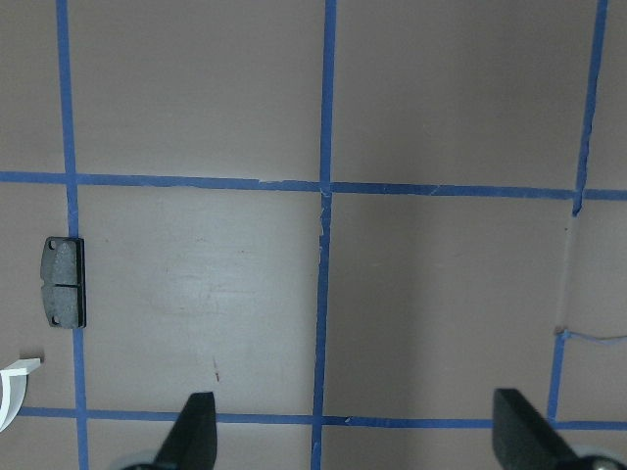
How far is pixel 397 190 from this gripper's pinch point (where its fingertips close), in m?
0.30

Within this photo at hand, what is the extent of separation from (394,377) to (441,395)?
53mm

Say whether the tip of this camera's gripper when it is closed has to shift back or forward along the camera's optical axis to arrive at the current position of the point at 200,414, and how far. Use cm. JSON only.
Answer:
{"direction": "back", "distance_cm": 3.0}

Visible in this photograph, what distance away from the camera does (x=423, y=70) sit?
0.41 m

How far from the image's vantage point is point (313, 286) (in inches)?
17.56

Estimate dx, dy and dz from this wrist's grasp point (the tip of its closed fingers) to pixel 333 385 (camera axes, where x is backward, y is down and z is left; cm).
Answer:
(-30.2, 9.4, -0.5)

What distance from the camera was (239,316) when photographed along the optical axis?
1.477 ft

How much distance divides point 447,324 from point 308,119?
0.794 feet

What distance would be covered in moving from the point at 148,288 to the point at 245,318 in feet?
0.33

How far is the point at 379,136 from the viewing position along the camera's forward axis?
42.4cm

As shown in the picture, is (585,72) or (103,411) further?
(103,411)

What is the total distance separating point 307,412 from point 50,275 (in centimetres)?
28.6

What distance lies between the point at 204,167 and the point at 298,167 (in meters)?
0.09

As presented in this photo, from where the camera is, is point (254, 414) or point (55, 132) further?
point (254, 414)

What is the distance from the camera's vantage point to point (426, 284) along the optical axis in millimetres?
447

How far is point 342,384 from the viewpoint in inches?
18.19

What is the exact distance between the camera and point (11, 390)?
1.437 feet

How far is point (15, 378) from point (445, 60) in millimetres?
506

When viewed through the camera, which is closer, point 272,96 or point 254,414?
point 272,96

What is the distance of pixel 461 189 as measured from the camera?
1.419ft

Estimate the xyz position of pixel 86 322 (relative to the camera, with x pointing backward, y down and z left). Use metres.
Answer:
(-0.449, 0.085, 0.227)

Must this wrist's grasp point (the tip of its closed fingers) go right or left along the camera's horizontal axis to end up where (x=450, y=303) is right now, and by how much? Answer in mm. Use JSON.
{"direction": "right", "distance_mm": 120}

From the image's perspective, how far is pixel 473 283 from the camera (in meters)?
0.45

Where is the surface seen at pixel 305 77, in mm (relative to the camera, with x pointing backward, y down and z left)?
(-415, -146, 10)

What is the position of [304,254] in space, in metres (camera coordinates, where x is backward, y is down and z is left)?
(-0.441, 0.017, 0.012)
